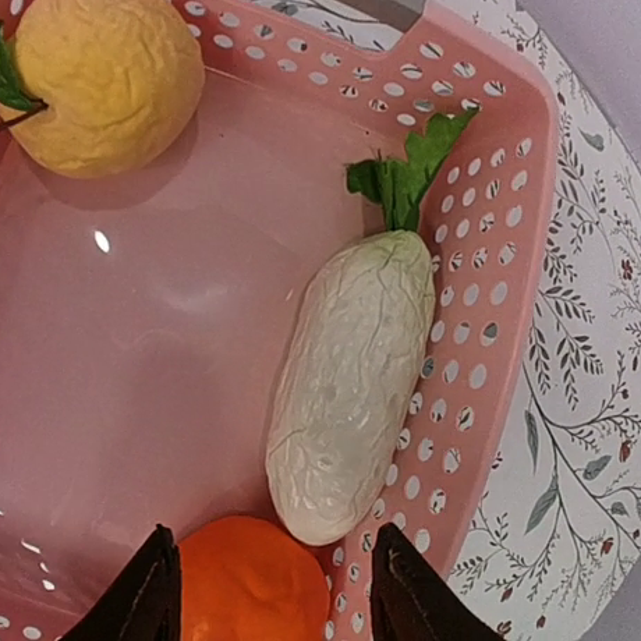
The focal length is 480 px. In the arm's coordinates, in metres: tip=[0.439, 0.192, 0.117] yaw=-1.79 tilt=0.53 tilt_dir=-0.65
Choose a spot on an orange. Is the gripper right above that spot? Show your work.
Orange: at (255, 585)
Where the gripper would land: (215, 439)
Offset right in the picture ≈ 0.007 m
Offset up in the picture ≈ -0.046 m
Picture right, in the arm's axes = (cos(yaw), sin(yaw)) = (cos(-1.79), sin(-1.79)) = (-0.217, -0.976)
Picture up, in the arm's axes = (-sin(yaw), cos(yaw)) = (0.976, -0.217)
Move = offset right × picture right + offset up × picture up = 0.007 × (-0.217, -0.976) + (-0.046) × (0.976, -0.217) = (-0.046, 0.003) m
Goal = tip + move = (0.439, 0.192) + (-0.046, 0.003) = (0.393, 0.195) m
Length of the move = √((-0.046)² + 0.003²) = 0.046 m
Lined up (within 0.02 m)? 0.046 ≥ 0.02, so no
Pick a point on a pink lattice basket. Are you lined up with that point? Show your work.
Pink lattice basket: at (50, 349)
Where the gripper would land: (215, 439)
Offset right in the picture ≈ -0.067 m
Offset up in the picture ≈ 0.039 m
Picture right, in the arm's axes = (cos(yaw), sin(yaw)) = (cos(-1.79), sin(-1.79)) = (-0.217, -0.976)
Picture up, in the arm's axes = (-sin(yaw), cos(yaw)) = (0.976, -0.217)
Move = offset right × picture right + offset up × picture up = -0.067 × (-0.217, -0.976) + 0.039 × (0.976, -0.217) = (0.053, 0.057) m
Goal = tip + move = (0.439, 0.192) + (0.053, 0.057) = (0.492, 0.249) m
Length of the move = √(0.053² + 0.057²) = 0.078 m
Lined up (within 0.02 m)? 0.078 ≥ 0.02, so no
